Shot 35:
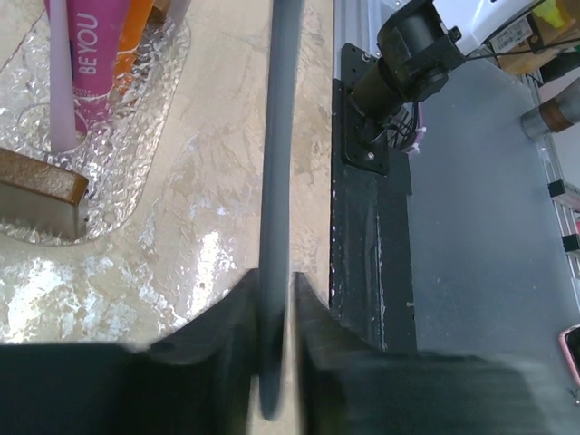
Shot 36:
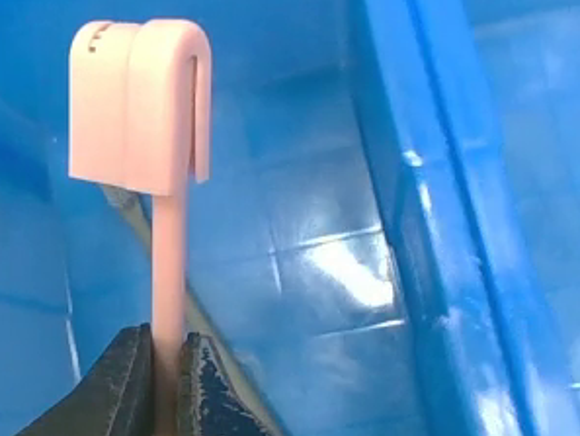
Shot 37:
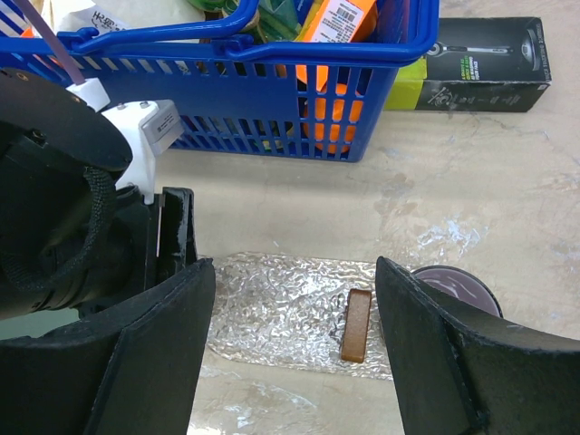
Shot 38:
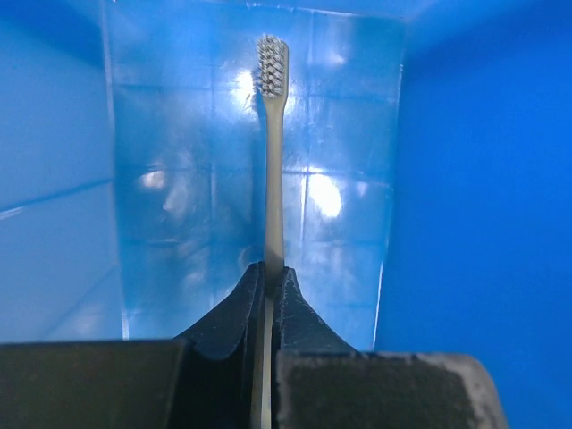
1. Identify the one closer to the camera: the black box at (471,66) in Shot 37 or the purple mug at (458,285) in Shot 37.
The purple mug is the nearer one.
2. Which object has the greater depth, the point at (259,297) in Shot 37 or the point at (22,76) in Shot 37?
Probably the point at (259,297) in Shot 37.
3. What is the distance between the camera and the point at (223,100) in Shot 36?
It's about 30.5 centimeters away.
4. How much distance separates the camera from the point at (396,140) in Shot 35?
Roughly 49.0 centimeters from the viewpoint.
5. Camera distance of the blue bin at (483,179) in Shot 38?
About 10.4 centimeters from the camera.
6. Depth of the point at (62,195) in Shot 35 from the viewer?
It's about 19.3 centimeters away.
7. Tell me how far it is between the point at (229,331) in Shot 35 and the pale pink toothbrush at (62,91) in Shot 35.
approx 20.7 centimeters
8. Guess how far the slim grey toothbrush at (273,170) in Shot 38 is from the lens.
It's roughly 13.3 centimeters from the lens.
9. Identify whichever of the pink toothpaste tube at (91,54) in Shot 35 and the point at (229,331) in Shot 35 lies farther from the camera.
The pink toothpaste tube at (91,54) in Shot 35 is deeper.
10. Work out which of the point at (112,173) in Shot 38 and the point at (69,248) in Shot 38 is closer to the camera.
The point at (69,248) in Shot 38 sits closer.
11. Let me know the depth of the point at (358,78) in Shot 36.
26.6 centimeters.
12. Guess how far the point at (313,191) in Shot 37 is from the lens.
Roughly 42.7 centimeters.
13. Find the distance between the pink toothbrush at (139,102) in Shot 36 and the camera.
Somewhere near 11.9 centimeters.
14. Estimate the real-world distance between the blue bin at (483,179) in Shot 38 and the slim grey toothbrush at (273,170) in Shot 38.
Close to 7.1 centimeters.
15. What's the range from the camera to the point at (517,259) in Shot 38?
Roughly 9.3 centimeters.
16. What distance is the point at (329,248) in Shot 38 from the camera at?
Depth: 16.9 centimeters.
